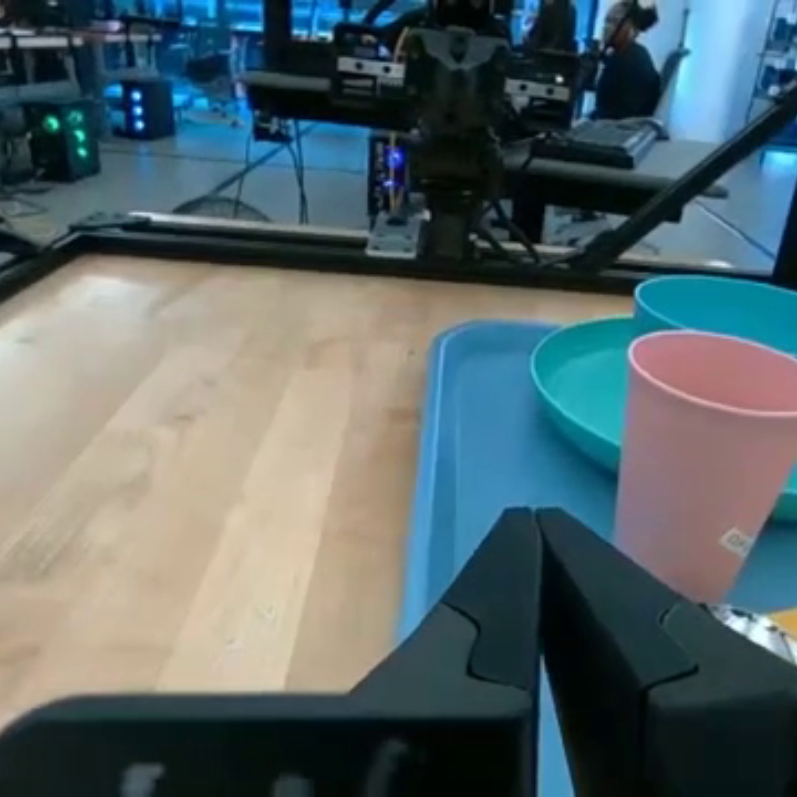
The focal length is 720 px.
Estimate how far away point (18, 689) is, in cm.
26.6
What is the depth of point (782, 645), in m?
0.288
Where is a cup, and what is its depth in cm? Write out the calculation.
Position in the image: (718, 428)
Endpoints: (628, 416), (778, 497)
Size in the image = √((778 - 628)² + (497 - 416)²) = 170 px
Actual size ≈ 7.0 cm
Depth = focal length × actual size / size in the image = 720 × 7.0 / 170 = 29.6 cm
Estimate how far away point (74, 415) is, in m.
0.448
